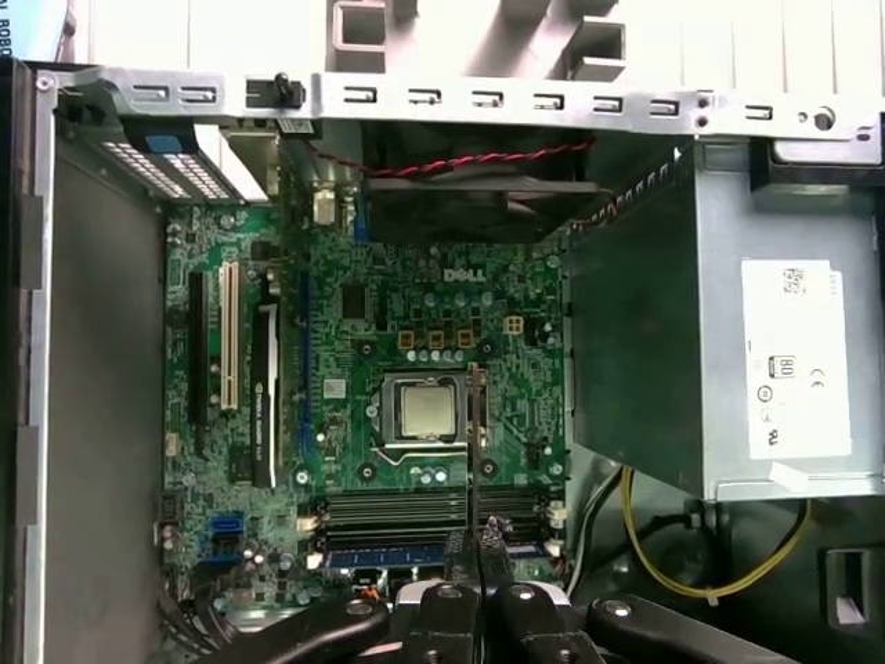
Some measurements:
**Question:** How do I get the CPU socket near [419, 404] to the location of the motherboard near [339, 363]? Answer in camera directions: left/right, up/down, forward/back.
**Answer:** left: 49 millimeters, then up: 25 millimeters, then forward: 2 millimeters

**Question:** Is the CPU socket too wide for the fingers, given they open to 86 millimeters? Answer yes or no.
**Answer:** no

